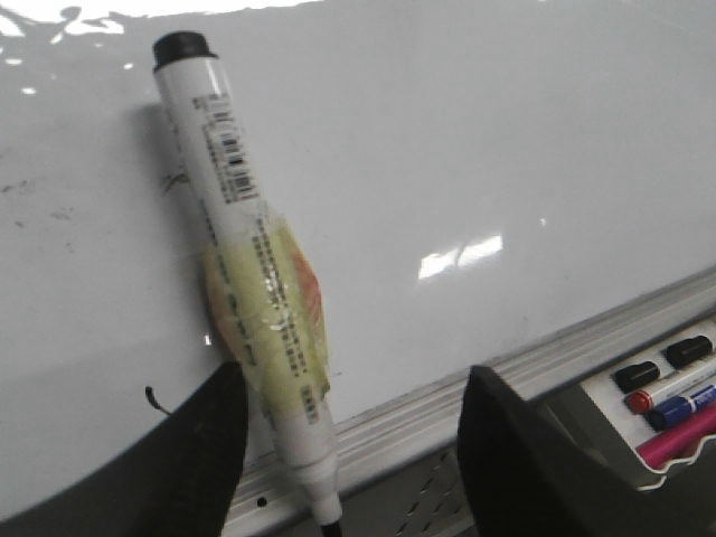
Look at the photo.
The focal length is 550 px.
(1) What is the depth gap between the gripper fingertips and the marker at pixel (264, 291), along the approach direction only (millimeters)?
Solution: 20 mm
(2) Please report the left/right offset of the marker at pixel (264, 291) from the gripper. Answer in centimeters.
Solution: left 2.1 cm
